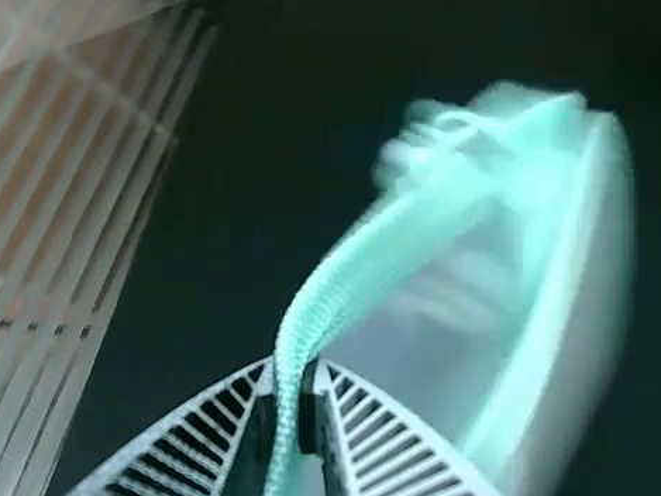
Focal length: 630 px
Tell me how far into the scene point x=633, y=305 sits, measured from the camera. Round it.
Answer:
30 cm.
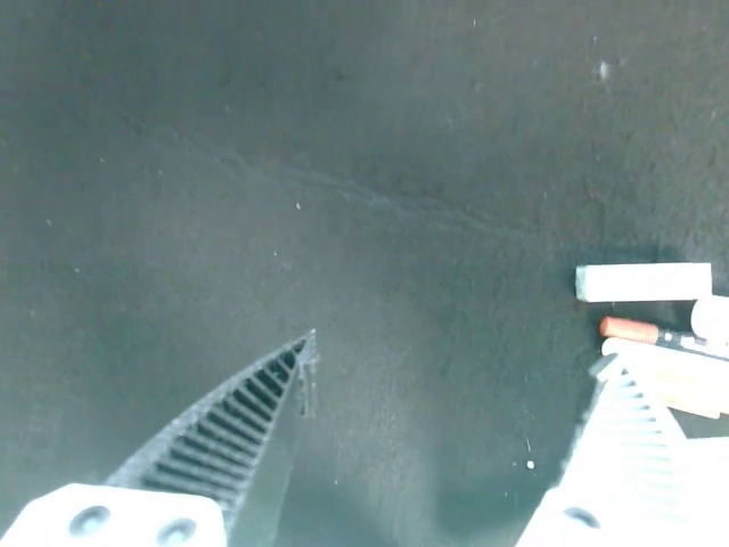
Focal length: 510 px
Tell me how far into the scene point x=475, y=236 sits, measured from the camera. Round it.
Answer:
27 cm.
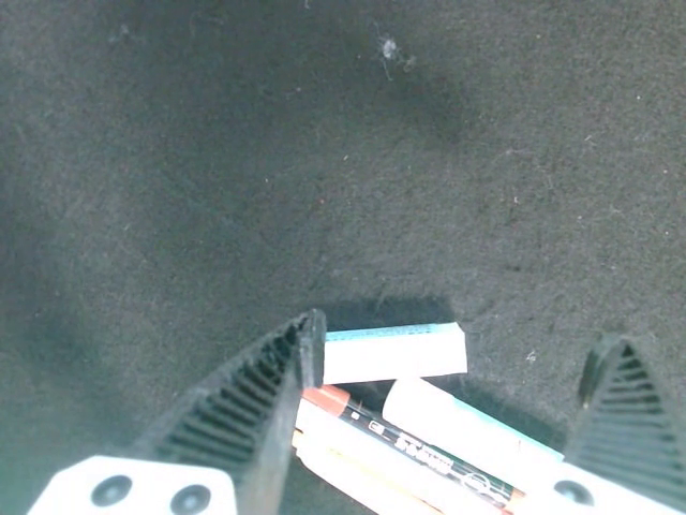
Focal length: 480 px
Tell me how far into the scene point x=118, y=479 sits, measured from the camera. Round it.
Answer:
8 cm.
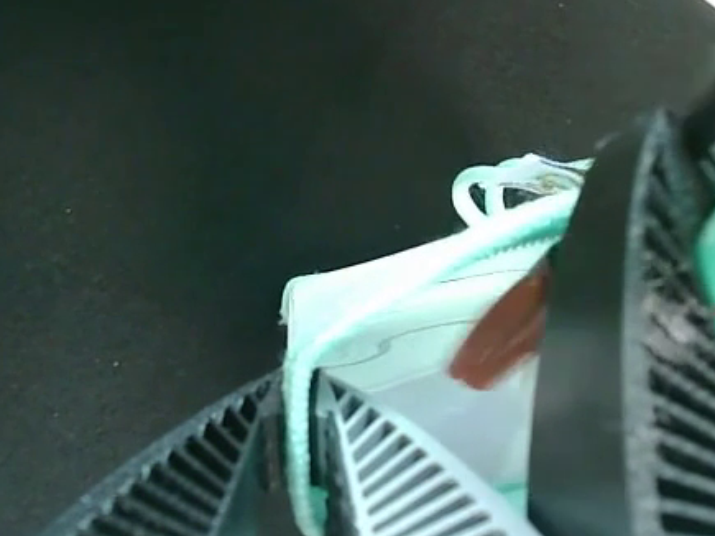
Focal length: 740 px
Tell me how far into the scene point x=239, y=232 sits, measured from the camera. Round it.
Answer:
29 cm.
